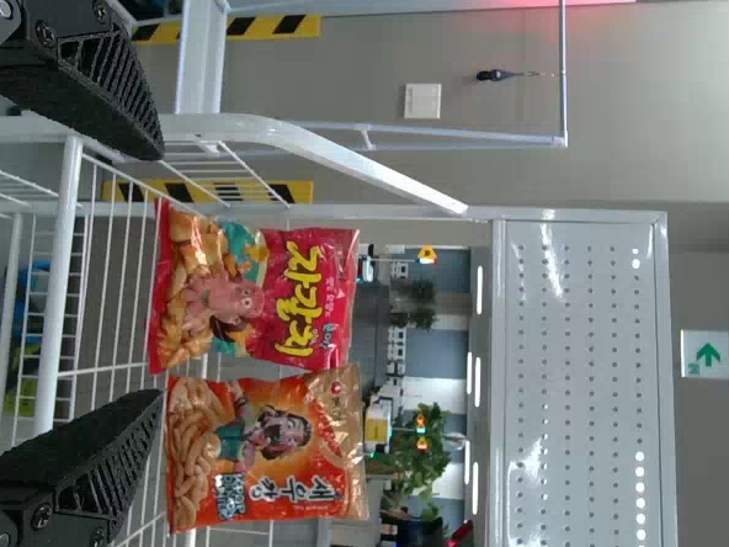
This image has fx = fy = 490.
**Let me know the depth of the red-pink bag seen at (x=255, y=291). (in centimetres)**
48.8 centimetres

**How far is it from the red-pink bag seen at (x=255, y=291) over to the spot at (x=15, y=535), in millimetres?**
395 millimetres

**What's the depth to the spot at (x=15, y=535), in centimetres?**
9.7 centimetres

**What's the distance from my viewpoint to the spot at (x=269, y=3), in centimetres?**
171.9 centimetres

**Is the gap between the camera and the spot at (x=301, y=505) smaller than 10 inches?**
nope

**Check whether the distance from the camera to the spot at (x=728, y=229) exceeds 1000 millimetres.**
yep

